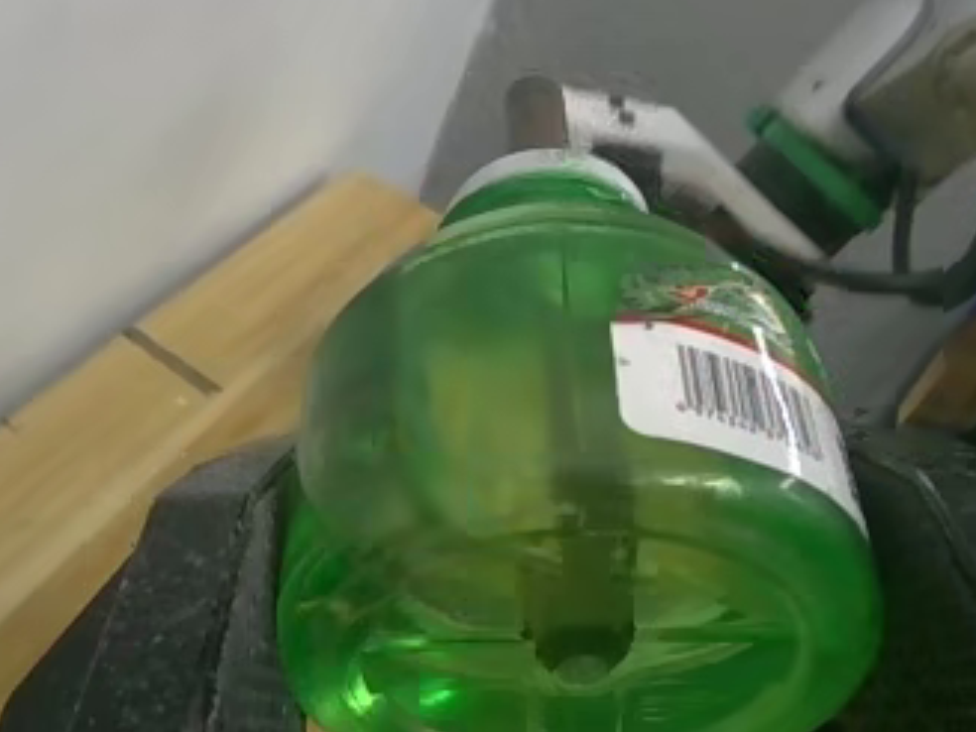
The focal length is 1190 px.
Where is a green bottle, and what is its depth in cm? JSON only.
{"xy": [575, 554], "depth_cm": 7.4}
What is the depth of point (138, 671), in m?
0.07
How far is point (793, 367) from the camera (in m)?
0.08
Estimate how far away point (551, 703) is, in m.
0.09
